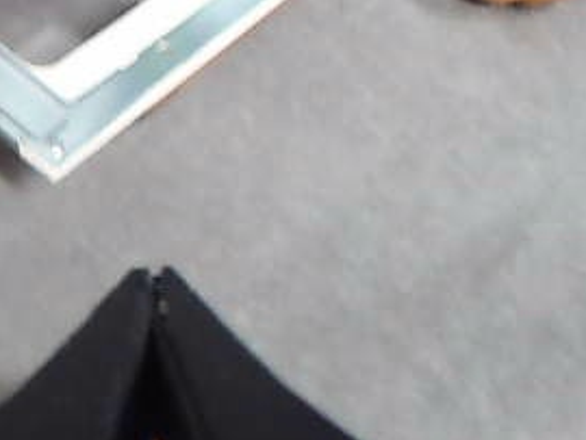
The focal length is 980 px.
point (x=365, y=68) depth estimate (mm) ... 526
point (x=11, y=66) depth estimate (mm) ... 393
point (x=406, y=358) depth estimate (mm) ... 442
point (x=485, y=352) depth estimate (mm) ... 458
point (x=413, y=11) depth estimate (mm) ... 563
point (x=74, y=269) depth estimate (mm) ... 408
